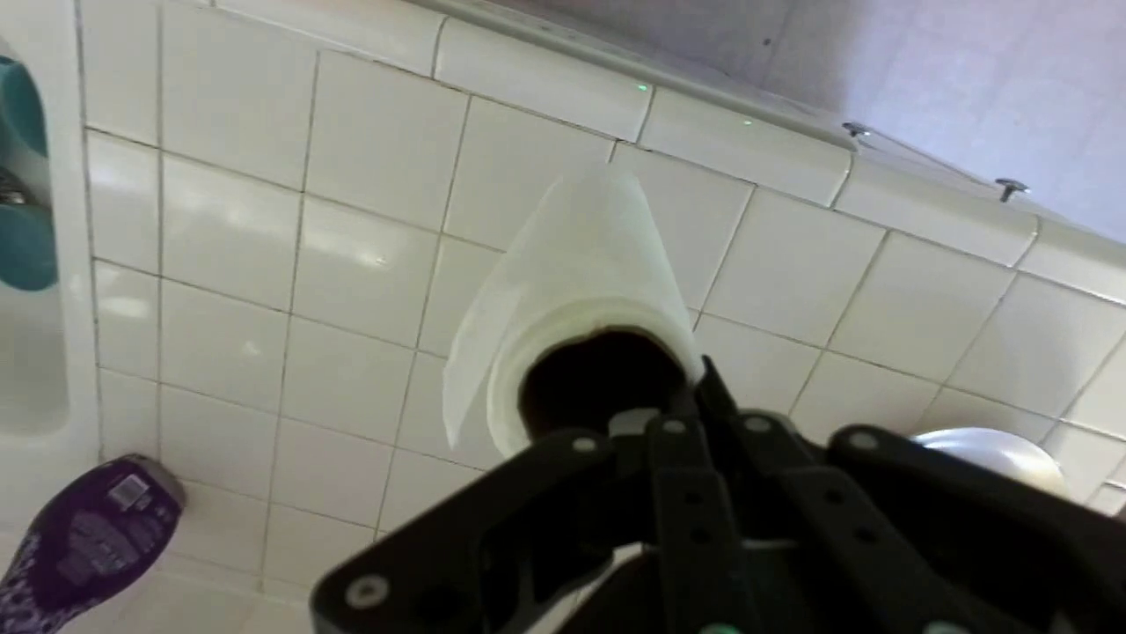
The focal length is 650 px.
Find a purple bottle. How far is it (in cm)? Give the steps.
Pixel: (101, 538)
Edge pixels: (46, 504), (118, 592)
Apparent size = sqrt((118 - 46)^2 + (592 - 504)^2) = 114 px
Real size: about 9.9 cm
Depth = focal length * real size / apparent size = 650 * 9.9 / 114 = 56.4 cm
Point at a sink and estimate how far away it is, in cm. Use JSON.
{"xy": [82, 370], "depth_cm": 60.5}
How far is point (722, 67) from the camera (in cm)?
132.3
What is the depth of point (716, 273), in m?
0.521
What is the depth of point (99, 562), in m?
0.569
